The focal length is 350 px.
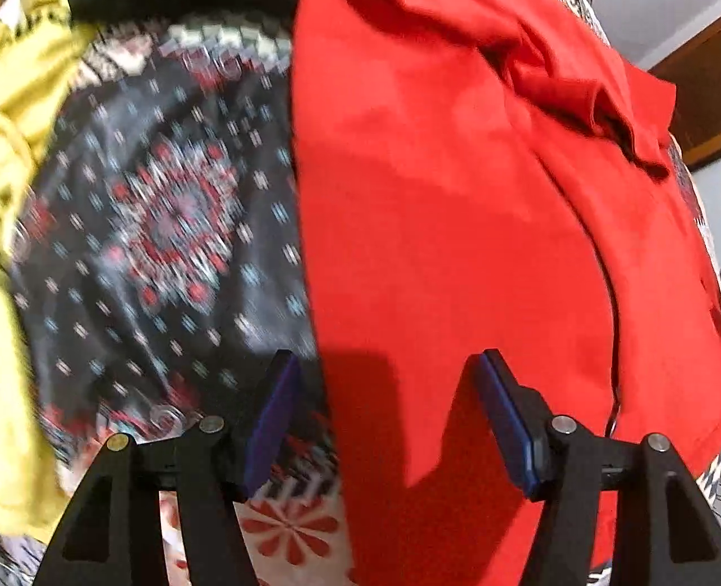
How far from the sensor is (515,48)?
178 millimetres

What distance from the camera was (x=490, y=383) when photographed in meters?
0.10

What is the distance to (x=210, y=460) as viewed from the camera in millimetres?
66

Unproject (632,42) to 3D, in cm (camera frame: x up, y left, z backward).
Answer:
(140.9, -152.7, -107.7)

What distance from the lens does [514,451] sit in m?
0.07

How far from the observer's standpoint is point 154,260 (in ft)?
0.51

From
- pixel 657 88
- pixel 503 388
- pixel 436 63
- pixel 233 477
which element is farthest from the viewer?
pixel 657 88

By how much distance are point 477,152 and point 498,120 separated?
1.41 inches

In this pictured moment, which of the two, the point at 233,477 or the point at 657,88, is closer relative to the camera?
the point at 233,477

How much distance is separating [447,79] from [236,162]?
0.429 feet

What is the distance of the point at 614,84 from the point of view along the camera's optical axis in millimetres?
214

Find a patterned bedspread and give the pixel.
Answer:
(162,221)

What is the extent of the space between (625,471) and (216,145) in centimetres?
23.2

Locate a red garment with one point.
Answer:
(444, 187)

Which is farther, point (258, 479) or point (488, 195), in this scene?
point (488, 195)

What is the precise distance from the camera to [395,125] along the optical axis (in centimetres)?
15.1

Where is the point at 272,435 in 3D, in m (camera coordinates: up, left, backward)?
(-0.039, 0.025, -0.087)

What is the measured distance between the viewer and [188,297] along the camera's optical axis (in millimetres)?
152

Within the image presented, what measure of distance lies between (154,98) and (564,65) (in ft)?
0.93
